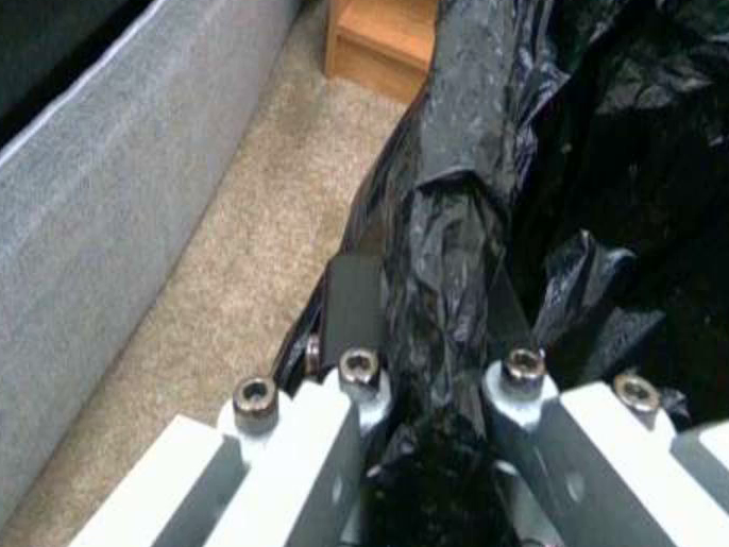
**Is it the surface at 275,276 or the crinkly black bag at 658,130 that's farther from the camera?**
The surface at 275,276.

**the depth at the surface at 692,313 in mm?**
About 207 mm.

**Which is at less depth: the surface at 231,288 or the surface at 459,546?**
The surface at 459,546.

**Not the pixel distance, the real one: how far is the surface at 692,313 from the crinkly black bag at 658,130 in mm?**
About 65 mm.

